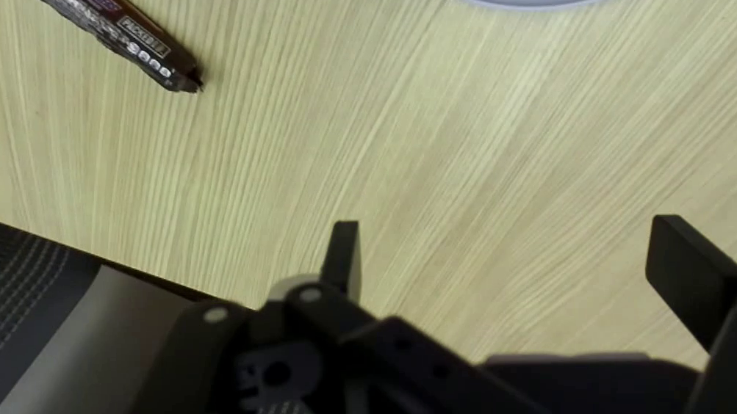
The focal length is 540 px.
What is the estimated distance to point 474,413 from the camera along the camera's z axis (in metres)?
0.07

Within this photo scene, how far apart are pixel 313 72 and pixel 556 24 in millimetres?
174

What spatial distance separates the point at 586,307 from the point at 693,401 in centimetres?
43.3

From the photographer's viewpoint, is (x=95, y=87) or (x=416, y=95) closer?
(x=416, y=95)

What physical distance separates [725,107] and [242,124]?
35.1cm

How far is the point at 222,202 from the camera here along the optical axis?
494mm

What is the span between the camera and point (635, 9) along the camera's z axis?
1.041 feet

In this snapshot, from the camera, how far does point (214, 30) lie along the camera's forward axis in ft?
1.28

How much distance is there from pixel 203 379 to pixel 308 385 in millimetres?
32

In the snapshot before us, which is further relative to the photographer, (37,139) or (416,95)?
(37,139)

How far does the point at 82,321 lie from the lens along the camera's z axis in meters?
0.98

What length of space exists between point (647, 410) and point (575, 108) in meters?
0.32

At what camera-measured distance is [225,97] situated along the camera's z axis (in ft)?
1.39

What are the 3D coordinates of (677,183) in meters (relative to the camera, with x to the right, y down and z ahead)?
(0.225, -0.017, 0.379)

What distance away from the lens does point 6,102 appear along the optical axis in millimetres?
478

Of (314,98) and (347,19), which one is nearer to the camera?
(347,19)

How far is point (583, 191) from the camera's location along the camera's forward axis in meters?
0.41

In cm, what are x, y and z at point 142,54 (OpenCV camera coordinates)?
(-15.4, -10.5, 37.5)

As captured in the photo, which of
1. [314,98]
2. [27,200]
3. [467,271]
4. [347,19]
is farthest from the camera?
[27,200]

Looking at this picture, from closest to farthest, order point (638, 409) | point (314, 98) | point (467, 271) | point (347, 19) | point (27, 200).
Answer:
point (638, 409)
point (347, 19)
point (314, 98)
point (467, 271)
point (27, 200)

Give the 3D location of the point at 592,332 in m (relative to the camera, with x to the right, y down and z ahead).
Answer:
(0.208, 0.117, 0.492)

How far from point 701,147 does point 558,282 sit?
0.17 metres

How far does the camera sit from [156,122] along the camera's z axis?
0.45 meters
